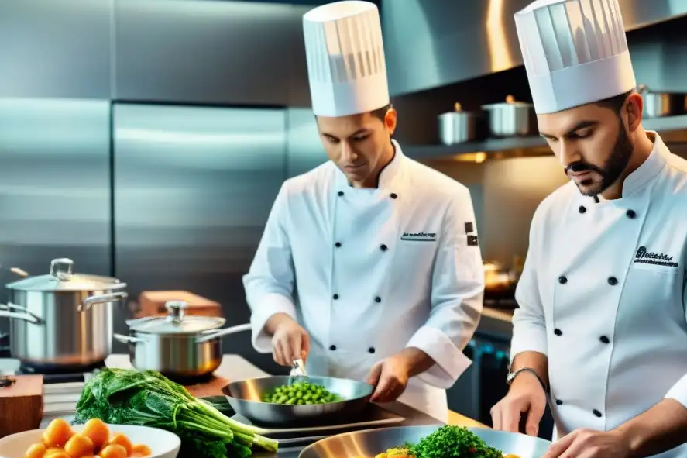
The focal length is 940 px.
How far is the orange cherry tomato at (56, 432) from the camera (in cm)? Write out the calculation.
Endpoints: (67, 421), (47, 446)
True size ≈ 5.3 cm
Size in pixels = √((67 − 47)² + (446 − 421)²) = 32 px
Depth = focal length × true size / size in pixels = 940 × 5.3 / 32 = 155.7 cm
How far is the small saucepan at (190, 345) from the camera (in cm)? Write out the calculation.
Endpoints: (113, 334), (217, 369)
True size ≈ 28.4 cm
Size in pixels = √((217 − 113)² + (369 − 334)²) = 110 px
Depth = focal length × true size / size in pixels = 940 × 28.4 / 110 = 242.7 cm
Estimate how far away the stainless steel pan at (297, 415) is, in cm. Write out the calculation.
Endpoints: (223, 393), (372, 393)
True size ≈ 30.9 cm
Size in pixels = 372 − 223 = 149 px
Depth = focal length × true size / size in pixels = 940 × 30.9 / 149 = 194.9 cm
